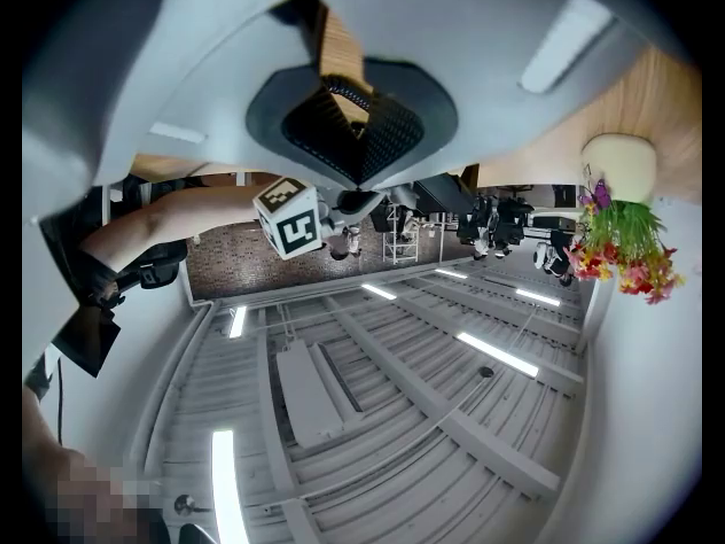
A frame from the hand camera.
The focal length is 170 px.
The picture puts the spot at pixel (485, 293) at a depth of four hundred ninety-one centimetres.
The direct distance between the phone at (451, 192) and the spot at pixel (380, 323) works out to three hundred seventy-five centimetres.
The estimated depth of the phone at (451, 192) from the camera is twenty-four centimetres.
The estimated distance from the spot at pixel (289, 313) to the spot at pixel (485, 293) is five hundred eighty-five centimetres.
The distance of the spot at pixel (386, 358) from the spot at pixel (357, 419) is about ninety-eight centimetres.
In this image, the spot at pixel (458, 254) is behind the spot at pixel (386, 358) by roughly two hundred ninety-nine centimetres.
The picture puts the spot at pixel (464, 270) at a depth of five hundred thirty-seven centimetres.
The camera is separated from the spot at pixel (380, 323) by three hundred seventy-five centimetres.
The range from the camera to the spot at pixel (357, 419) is one hundred fifty-two centimetres.
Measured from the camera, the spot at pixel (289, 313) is three hundred eighty-six centimetres away.
